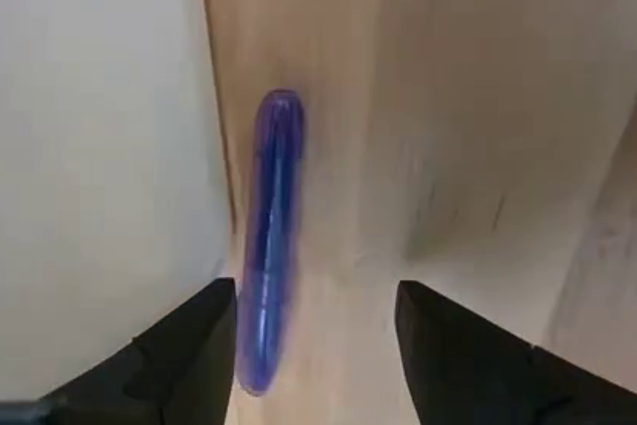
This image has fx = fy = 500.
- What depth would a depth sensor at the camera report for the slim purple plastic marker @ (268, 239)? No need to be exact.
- Looks like 12 cm.
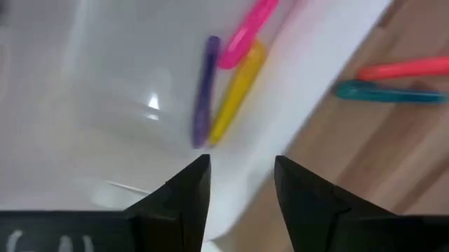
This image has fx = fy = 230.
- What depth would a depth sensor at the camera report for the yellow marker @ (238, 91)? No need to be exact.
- Looks like 18 cm.
